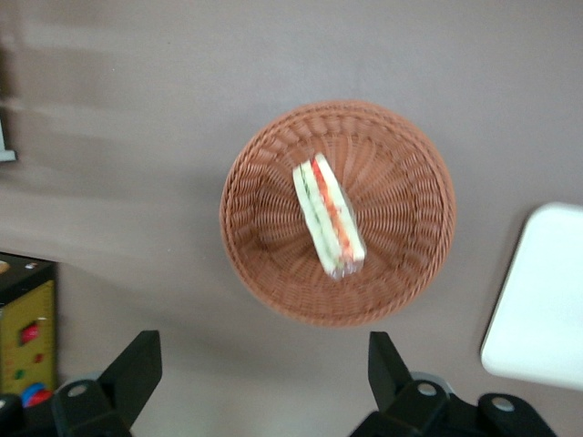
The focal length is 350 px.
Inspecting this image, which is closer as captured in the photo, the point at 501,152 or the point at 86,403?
the point at 86,403

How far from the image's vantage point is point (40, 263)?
51.2cm

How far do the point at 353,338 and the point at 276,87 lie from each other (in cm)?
38.2

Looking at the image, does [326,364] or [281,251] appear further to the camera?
[326,364]

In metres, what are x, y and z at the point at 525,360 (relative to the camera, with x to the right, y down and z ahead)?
(0.355, 0.210, 0.538)

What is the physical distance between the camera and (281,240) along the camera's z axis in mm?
496

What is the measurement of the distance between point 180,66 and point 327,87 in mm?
192

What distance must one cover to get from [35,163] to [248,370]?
1.443ft

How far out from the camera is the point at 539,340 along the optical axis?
0.530 metres

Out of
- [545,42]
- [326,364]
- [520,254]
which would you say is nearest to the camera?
[545,42]

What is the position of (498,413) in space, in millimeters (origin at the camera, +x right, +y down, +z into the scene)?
(53, 50, 91)

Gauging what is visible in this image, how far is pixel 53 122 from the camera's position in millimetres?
480

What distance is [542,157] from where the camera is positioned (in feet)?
1.523

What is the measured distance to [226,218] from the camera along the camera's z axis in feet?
1.478

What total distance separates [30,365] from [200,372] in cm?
23.9

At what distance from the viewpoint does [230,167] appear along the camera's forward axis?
0.486m

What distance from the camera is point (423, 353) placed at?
0.546 m

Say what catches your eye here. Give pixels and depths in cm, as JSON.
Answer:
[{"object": "tray", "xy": [542, 300], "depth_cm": 51.4}, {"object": "sandwich", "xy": [328, 218], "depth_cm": 39.8}, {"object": "basket", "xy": [401, 182], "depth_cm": 46.8}]
